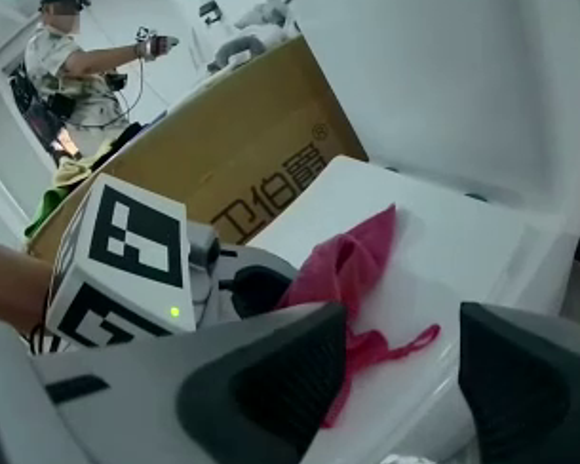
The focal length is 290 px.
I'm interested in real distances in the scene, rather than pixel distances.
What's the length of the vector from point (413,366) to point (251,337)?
Around 17.4 cm
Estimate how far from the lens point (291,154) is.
Around 57.5 cm
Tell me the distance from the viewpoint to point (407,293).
Around 24.1 cm
